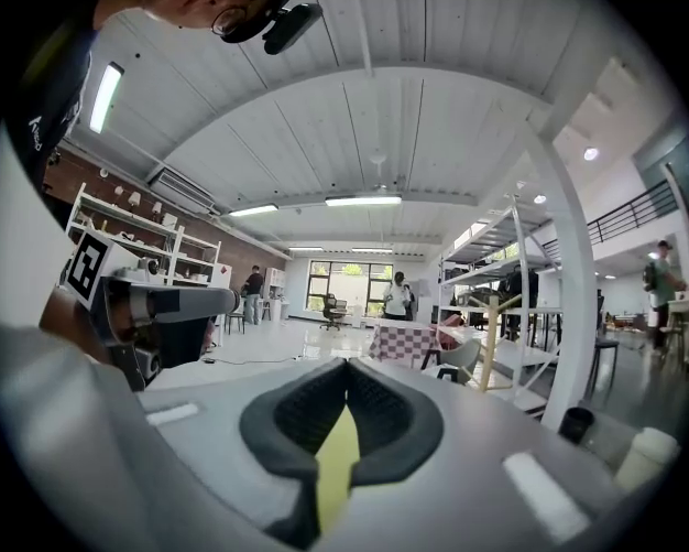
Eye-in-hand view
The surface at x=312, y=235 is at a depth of 4.84 metres.
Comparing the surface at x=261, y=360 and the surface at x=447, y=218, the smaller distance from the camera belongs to the surface at x=261, y=360.
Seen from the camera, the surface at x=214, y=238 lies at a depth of 3.78 metres.
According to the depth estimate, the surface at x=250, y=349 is 2.49 metres from the camera.
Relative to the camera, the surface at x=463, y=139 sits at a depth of 1.36 metres.
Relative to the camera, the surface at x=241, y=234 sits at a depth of 4.26 metres.
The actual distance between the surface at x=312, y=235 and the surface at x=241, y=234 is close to 2.06 metres.
